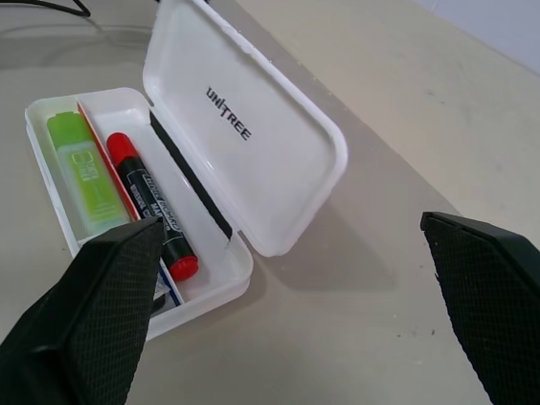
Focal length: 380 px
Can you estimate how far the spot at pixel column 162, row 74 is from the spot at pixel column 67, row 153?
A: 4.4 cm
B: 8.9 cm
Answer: B
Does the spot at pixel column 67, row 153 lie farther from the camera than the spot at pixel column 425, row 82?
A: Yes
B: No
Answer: B
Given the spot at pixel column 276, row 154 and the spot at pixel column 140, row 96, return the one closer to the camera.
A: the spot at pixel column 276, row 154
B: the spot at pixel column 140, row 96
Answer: A
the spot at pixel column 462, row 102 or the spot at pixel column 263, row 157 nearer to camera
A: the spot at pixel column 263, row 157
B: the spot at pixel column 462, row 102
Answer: A
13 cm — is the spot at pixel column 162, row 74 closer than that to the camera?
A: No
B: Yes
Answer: A
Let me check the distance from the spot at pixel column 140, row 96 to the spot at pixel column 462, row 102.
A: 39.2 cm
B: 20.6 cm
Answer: A
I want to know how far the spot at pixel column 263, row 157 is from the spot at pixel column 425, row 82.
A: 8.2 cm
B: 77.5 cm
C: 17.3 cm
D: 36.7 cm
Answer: D
